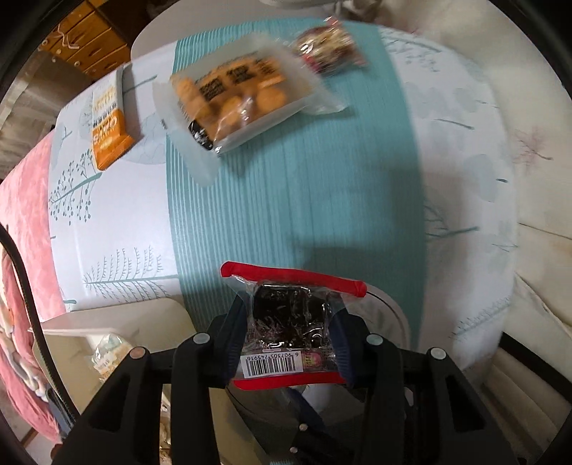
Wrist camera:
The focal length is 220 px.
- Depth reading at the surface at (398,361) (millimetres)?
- approximately 65 mm
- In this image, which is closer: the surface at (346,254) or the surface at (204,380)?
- the surface at (204,380)
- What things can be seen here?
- Black gripper, plastic snack packets, patterned cloth, open box
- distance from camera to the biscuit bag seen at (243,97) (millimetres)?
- approximately 124 mm
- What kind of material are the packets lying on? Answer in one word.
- Cloth
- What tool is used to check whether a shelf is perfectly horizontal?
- A spirit level
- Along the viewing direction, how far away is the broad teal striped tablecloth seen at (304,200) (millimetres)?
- approximately 172 mm
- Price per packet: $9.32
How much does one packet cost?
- One packet costs $9.32.
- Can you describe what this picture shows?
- A black gripper holds a clear plastic packet with red edges and dark contents above a white and teal patterned cloth, where a few other packets are lying.
